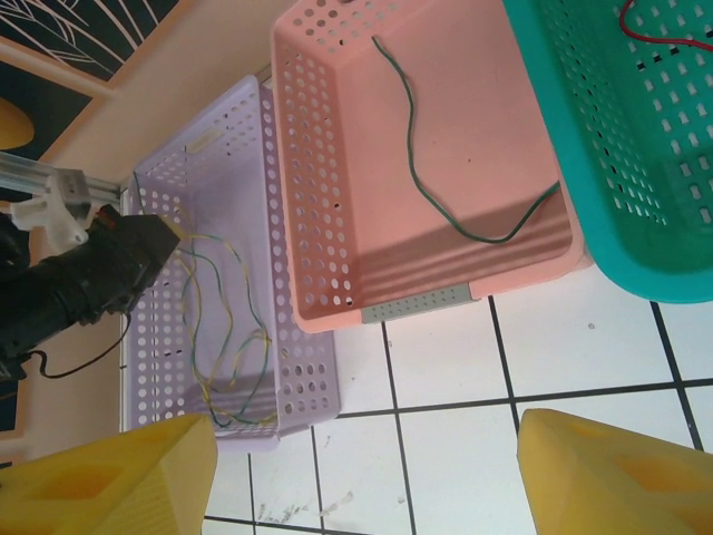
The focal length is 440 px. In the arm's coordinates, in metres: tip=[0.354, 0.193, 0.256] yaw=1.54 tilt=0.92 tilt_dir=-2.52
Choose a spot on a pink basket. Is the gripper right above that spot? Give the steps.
Pink basket: at (419, 301)
Where the gripper would land: (605, 388)
Offset right in the picture ≈ -0.080 m
Offset up in the picture ≈ 0.056 m
Picture right, in the arm's axes = (cos(yaw), sin(yaw)) = (cos(1.54), sin(1.54)) = (0.031, 1.000)
Picture up, in the arm's axes = (-sin(yaw), cos(yaw)) = (-1.000, 0.031)
Move = offset right × picture right + offset up × picture up = -0.080 × (0.031, 1.000) + 0.056 × (-1.000, 0.031) = (-0.058, -0.078) m
Goal = tip + move = (0.354, 0.193) + (-0.058, -0.078) = (0.296, 0.115) m
Distance to move = √((-0.058)² + (-0.078)²) = 0.097 m
Lined up (within 0.02 m)? 0.097 ≥ 0.02, so no
